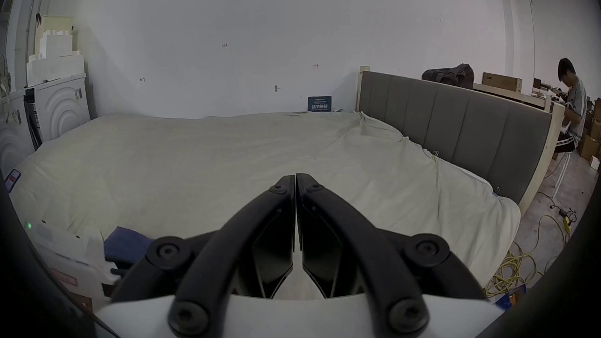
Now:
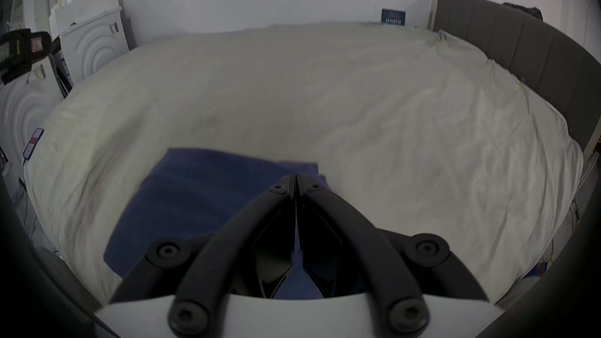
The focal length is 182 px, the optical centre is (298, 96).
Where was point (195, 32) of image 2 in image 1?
[146, 113]
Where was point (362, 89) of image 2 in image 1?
[245, 195]
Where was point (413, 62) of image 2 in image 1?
[308, 161]
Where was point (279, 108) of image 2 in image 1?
[182, 208]
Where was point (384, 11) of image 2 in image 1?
[310, 98]
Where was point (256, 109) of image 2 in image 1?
[169, 207]
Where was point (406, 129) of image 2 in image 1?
hidden
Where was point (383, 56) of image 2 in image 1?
[281, 158]
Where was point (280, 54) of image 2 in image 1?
[199, 157]
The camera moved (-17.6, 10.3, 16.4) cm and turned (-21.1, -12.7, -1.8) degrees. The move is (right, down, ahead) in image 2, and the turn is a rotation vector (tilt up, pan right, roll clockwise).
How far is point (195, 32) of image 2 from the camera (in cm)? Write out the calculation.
In image 1: (146, 113)
Lens distortion: too large to triangulate
Depth by eye ≈ 103.6 cm
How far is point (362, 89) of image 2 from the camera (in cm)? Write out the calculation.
In image 1: (245, 195)
Lens distortion: too large to triangulate
Depth by eye ≈ 36.6 cm
